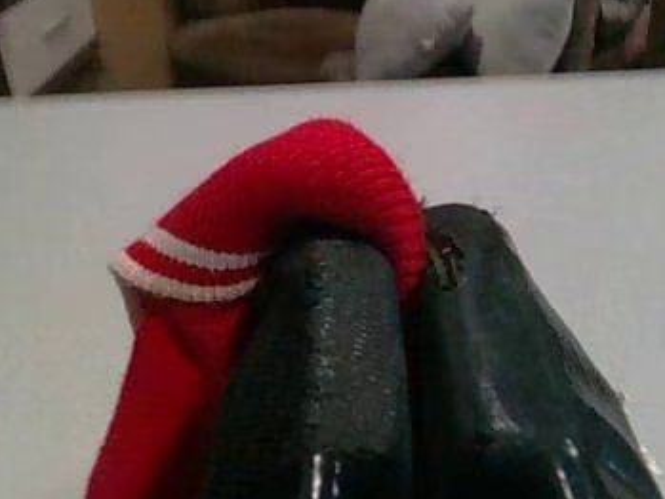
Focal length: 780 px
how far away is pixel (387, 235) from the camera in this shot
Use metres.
0.078 metres
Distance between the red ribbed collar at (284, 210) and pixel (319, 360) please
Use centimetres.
2.1 centimetres
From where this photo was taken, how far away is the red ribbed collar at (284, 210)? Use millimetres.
81 millimetres
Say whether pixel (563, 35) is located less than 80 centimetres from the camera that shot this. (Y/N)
N
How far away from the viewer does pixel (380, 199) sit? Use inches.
3.1 inches
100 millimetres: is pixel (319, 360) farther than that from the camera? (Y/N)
N
